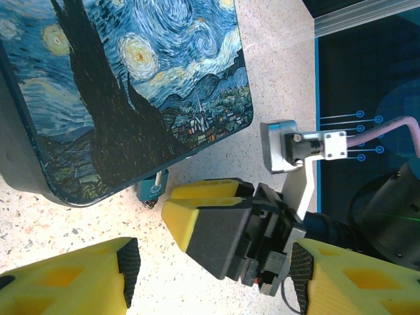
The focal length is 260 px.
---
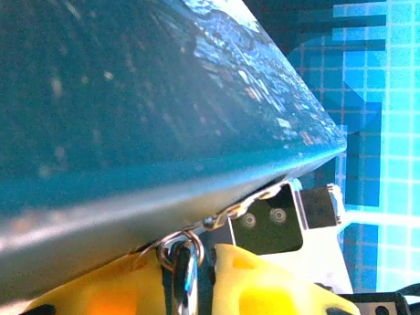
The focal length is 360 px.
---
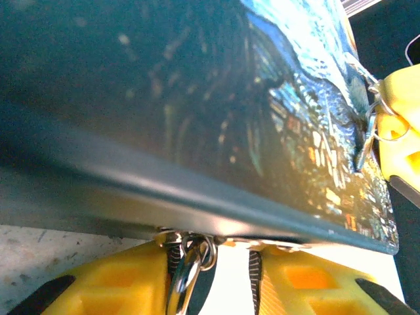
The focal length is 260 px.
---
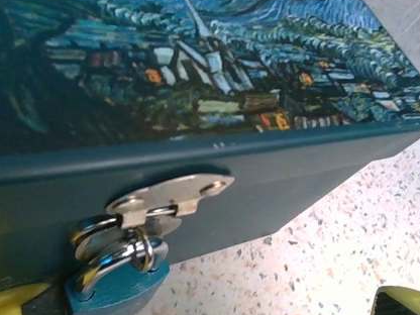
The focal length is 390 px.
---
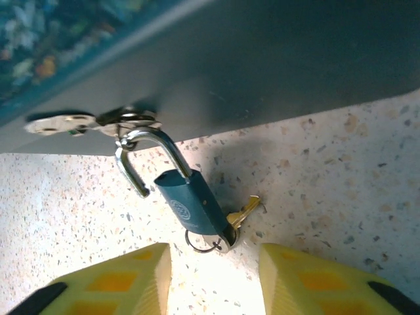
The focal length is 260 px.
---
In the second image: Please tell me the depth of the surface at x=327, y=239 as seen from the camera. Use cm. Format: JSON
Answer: {"value_cm": 20.9}
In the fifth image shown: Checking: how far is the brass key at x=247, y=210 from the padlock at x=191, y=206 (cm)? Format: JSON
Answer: {"value_cm": 2.3}
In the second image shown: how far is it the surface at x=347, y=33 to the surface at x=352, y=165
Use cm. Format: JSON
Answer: {"value_cm": 23.0}
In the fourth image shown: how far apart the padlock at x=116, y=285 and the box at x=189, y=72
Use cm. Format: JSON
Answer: {"value_cm": 5.2}
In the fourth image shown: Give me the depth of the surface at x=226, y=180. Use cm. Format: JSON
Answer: {"value_cm": 7.0}
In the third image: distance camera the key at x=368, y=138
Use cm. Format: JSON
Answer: {"value_cm": 9.9}
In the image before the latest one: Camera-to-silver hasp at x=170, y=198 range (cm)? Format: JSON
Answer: {"value_cm": 6.7}
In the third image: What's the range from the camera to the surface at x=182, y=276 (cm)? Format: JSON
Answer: {"value_cm": 7.2}
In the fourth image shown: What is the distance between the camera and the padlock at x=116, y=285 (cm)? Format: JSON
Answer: {"value_cm": 9.0}
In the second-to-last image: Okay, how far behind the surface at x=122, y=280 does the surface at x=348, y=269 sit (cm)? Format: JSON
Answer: {"value_cm": 7.0}
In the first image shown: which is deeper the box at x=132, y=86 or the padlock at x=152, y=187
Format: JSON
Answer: {"value": "padlock"}
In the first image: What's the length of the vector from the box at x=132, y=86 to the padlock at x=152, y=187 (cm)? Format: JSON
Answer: {"value_cm": 10.2}
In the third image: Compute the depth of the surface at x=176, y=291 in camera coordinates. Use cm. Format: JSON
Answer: {"value_cm": 7.1}
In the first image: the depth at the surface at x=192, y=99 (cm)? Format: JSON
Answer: {"value_cm": 16.2}
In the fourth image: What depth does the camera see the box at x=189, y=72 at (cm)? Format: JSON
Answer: {"value_cm": 6.9}
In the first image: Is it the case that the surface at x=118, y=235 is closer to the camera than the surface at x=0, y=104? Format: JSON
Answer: {"value": false}
